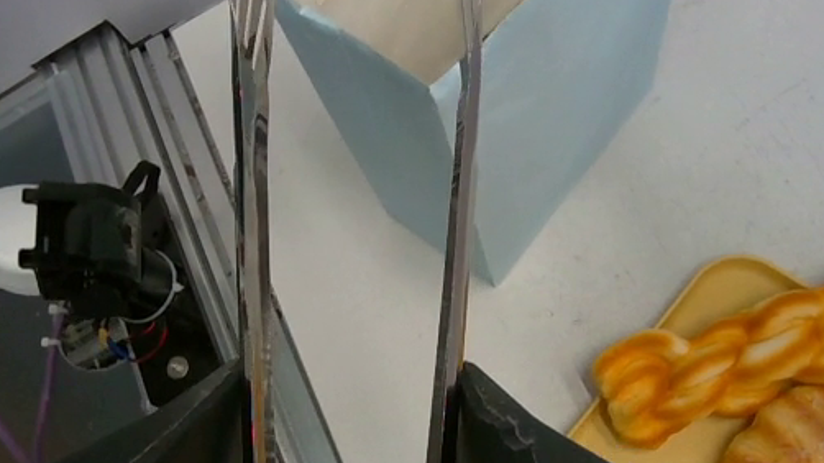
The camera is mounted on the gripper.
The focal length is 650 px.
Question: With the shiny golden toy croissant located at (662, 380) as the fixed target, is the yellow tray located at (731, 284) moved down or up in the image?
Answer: down

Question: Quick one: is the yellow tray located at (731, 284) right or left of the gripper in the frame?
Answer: right

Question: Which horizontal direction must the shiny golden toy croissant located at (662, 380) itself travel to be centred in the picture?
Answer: left

